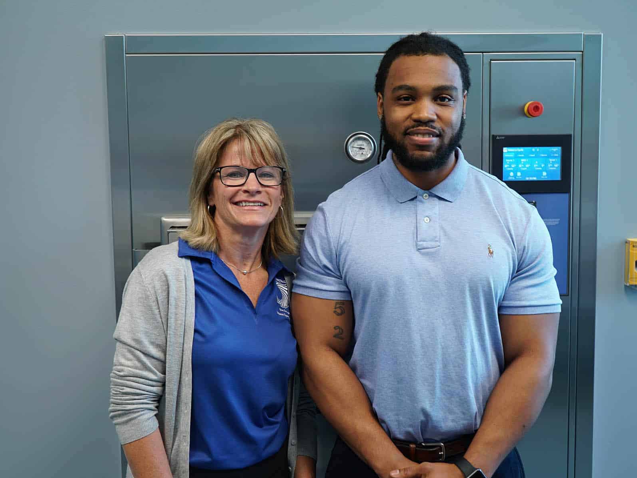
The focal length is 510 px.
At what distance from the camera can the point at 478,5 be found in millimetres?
1591

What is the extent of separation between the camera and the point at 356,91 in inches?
63.8

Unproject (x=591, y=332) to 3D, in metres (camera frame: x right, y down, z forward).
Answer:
(0.90, 0.31, 1.65)

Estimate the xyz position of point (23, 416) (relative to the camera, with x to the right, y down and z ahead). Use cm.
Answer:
(-96, 58, 169)

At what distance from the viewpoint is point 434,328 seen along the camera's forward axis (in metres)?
1.20

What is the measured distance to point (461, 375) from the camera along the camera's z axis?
3.97 ft

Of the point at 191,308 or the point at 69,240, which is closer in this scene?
the point at 191,308

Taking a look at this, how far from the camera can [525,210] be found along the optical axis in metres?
1.29

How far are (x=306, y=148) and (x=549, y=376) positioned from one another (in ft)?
3.16

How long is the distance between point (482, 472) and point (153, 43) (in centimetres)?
150

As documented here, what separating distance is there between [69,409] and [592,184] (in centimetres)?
185

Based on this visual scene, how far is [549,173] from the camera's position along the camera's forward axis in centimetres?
162

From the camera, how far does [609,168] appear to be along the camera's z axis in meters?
1.64

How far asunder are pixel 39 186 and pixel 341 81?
3.32 feet

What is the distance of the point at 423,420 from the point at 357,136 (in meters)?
0.88

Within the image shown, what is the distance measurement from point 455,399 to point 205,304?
25.3 inches

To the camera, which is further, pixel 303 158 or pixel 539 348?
pixel 303 158

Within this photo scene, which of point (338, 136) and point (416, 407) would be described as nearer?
point (416, 407)

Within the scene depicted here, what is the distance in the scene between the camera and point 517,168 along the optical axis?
5.31ft

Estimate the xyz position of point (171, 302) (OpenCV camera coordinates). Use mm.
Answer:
(-333, 145, 1168)

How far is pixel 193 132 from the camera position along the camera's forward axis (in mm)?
1608
